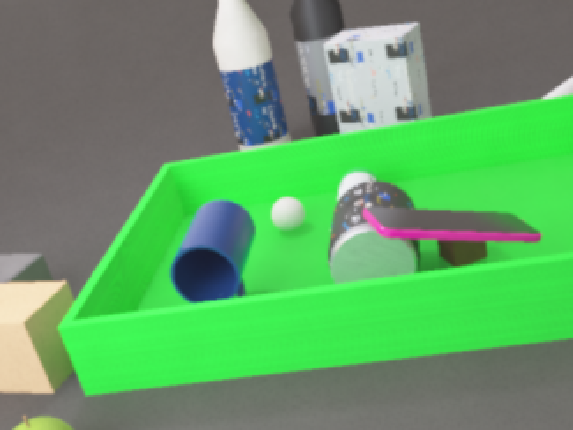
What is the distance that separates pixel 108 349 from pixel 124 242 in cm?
17.8

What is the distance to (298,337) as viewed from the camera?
27.33 inches

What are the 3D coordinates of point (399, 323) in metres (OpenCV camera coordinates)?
(0.095, 0.091, 0.678)

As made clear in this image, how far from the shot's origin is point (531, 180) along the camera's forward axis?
0.959 meters

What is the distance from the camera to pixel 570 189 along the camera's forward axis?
91.5cm

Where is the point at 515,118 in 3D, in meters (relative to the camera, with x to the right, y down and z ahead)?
(0.276, -0.115, 0.994)

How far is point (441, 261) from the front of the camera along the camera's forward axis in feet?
2.713

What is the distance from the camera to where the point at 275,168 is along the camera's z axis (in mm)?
1053

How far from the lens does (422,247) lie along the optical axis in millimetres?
864

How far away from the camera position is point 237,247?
76.7 cm

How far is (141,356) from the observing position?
0.721 meters

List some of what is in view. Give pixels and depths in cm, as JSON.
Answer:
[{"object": "bottle", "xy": [314, 30], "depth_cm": 119.7}, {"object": "jar", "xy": [360, 238], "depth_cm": 74.2}]
